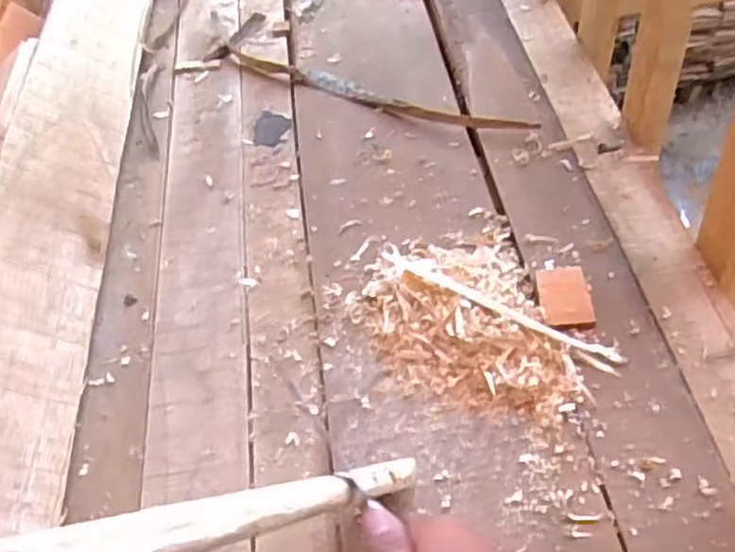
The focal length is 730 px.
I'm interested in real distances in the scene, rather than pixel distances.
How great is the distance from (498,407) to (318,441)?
0.486 ft

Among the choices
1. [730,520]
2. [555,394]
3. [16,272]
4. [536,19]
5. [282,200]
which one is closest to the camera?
[730,520]

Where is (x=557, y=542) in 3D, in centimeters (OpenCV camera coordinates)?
(13.6, 19.0, 51.9)

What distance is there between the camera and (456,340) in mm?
611

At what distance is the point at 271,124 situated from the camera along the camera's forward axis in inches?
33.93

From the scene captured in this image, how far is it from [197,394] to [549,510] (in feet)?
0.99

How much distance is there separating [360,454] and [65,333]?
0.28 m

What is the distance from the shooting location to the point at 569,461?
557 mm

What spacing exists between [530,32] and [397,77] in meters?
0.20

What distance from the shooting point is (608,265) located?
67.0 cm

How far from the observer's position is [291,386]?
24.66 inches

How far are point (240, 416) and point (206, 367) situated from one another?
0.07m

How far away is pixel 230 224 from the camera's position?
0.76m

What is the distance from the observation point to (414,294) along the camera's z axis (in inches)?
25.45

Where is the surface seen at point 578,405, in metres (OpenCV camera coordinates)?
(0.169, 0.103, 0.582)

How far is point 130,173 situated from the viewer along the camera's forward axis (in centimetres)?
82.8

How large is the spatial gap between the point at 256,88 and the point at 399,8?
0.24 m

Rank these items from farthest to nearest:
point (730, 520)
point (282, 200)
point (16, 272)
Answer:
point (282, 200) > point (16, 272) > point (730, 520)

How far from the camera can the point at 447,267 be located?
26.38 inches

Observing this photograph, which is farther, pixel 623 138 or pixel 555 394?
pixel 623 138

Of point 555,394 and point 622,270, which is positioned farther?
point 622,270

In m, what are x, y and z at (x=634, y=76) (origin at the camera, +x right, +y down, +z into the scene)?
(0.283, -0.212, 0.770)

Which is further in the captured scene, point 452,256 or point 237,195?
point 237,195
